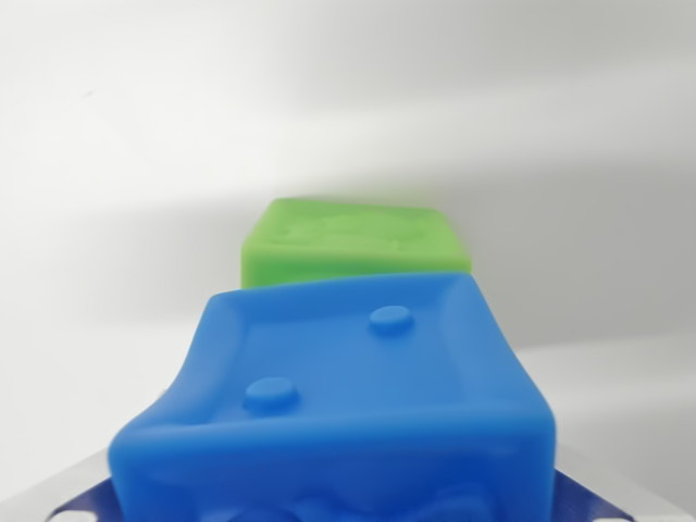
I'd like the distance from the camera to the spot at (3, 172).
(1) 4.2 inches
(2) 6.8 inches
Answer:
2
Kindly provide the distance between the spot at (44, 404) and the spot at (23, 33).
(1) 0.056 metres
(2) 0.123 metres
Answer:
2
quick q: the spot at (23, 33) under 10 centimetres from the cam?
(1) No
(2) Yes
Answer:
1
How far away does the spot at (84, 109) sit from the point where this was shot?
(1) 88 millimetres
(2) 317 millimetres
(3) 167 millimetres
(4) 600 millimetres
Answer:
3
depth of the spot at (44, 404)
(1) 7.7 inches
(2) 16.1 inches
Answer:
1
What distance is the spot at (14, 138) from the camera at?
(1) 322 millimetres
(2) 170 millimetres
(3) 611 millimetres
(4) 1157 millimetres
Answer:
2
